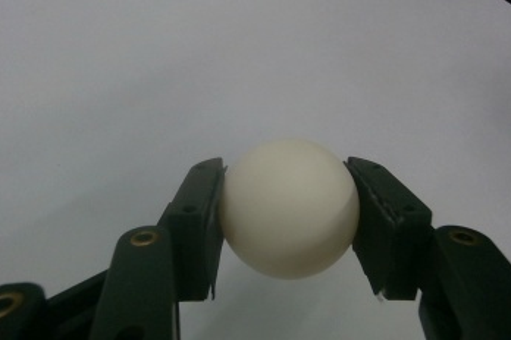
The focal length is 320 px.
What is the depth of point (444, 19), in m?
0.324
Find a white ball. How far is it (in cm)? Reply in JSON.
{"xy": [290, 205], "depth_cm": 7.4}
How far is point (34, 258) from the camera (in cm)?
14.2
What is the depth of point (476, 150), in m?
0.240
